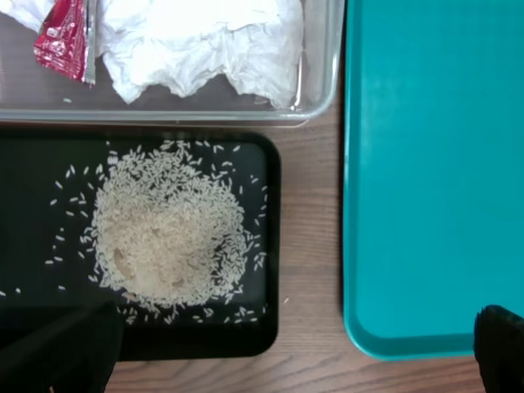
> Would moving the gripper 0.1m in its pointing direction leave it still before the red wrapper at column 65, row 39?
yes
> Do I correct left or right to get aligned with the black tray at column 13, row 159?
Going by the photo, left.
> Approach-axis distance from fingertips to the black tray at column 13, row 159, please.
Close to 212mm.
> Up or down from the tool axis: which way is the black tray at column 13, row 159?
Shift down.
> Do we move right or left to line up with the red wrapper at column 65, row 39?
My answer: left.
